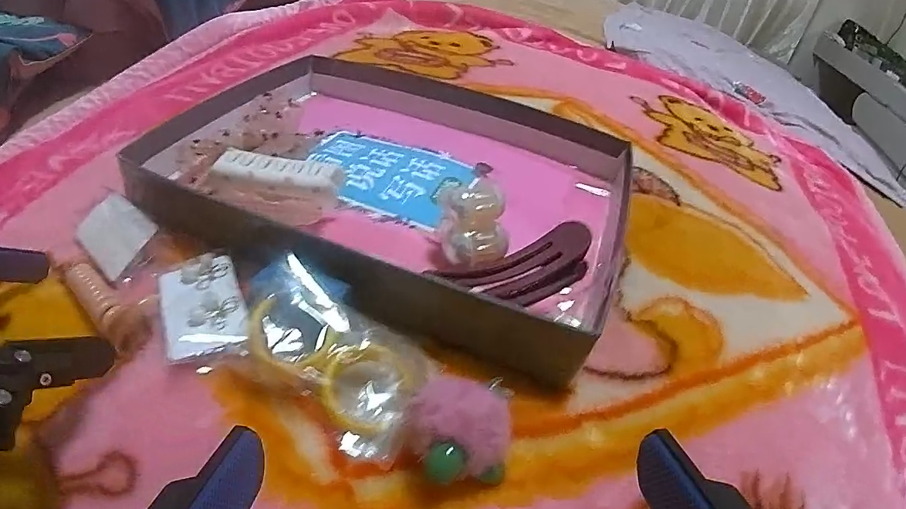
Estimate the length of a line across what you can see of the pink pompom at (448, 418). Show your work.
Physical size ≈ 3.8 cm
Edge pixels: (412, 403), (509, 444)
Apparent size = sqrt((509 - 412)^2 + (444 - 403)^2) = 105 px
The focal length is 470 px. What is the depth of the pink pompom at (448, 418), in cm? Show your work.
Distance = focal length * physical size / apparent size = 470 * 3.8 / 105 = 17.0 cm
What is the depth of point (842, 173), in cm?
53.2
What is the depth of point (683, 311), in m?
0.264
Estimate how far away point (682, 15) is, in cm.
207.2
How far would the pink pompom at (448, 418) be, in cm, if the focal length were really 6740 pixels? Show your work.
Distance = focal length * physical size / apparent size = 6740 * 3.8 / 105 = 243.9 cm
